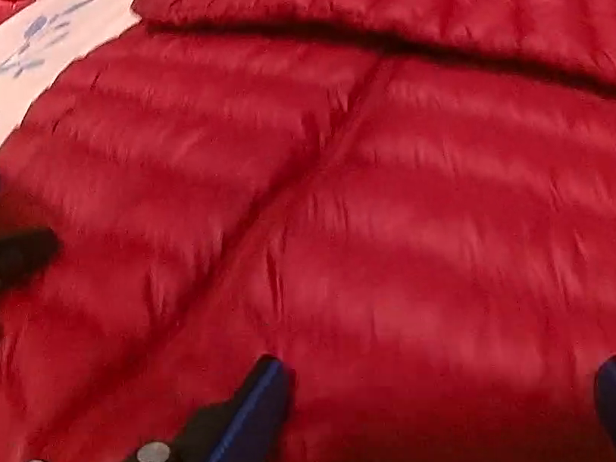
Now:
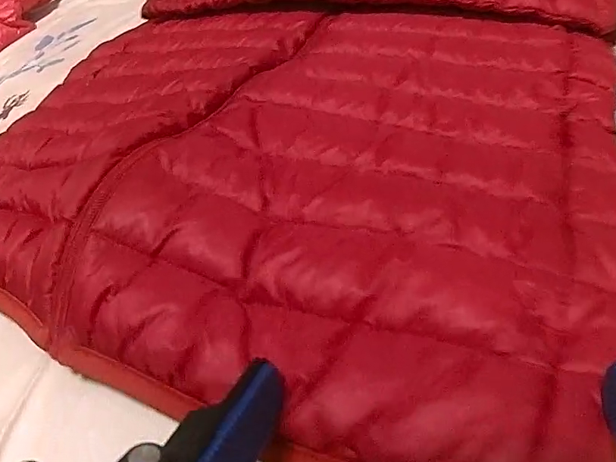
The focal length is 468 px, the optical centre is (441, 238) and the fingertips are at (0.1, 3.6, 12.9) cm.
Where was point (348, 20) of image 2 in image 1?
[421, 81]
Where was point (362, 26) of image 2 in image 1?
[444, 99]
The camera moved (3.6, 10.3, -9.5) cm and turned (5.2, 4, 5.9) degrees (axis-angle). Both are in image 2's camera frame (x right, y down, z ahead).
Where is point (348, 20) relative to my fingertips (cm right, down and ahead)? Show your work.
Match in image 1: (421, 81)
Lens distortion: too large to triangulate
Depth by eye ≈ 29.1 cm
Right of the camera ≈ -6.3 cm
Down from the camera ≈ -14.9 cm
Offset = (right, down, depth) - fingertips = (-6.3, -14.9, 29.1) - (0.1, 3.6, 12.9) = (-6.4, -18.5, 16.2) cm
If I closed now, would that point be between the fingertips? no
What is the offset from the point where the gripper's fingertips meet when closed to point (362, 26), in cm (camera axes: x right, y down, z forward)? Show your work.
Match in image 1: (444, 99)
Lens distortion: too large to triangulate
Depth by eye ≈ 28.4 cm
Right of the camera ≈ -5.2 cm
Down from the camera ≈ -14.0 cm
Offset = (right, down, depth) - fingertips = (-5.2, -14.0, 28.4) - (0.1, 3.6, 12.9) = (-5.3, -17.6, 15.5) cm
If I closed now, would that point be between the fingertips? no
